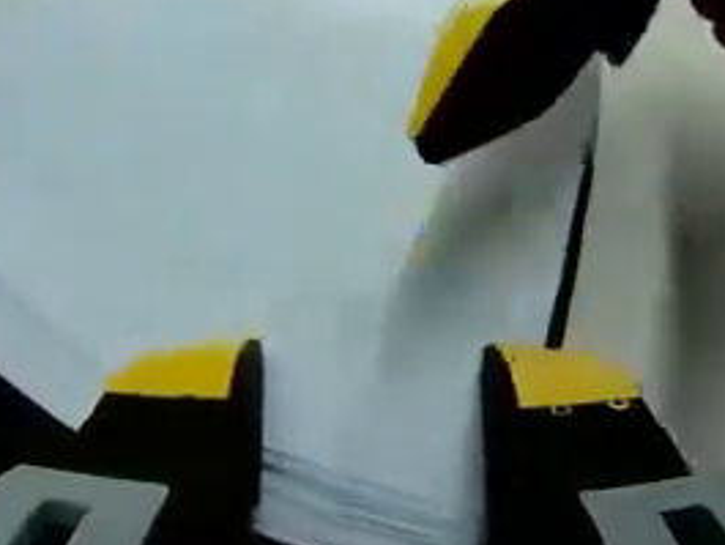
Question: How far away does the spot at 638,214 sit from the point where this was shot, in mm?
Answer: 175 mm

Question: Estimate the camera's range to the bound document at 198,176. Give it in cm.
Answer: 17.4 cm

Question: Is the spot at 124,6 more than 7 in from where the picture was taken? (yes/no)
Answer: yes

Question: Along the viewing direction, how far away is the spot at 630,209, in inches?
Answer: 7.0 in

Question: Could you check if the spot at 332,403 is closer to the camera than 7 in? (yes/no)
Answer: yes

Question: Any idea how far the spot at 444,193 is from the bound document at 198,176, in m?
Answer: 0.076 m

